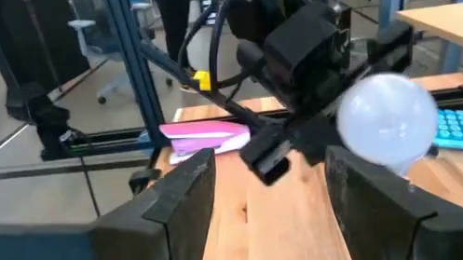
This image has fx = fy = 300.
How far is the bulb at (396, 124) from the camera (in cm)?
19.9
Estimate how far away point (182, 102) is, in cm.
246.9
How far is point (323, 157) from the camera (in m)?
0.249
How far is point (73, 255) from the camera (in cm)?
3.5
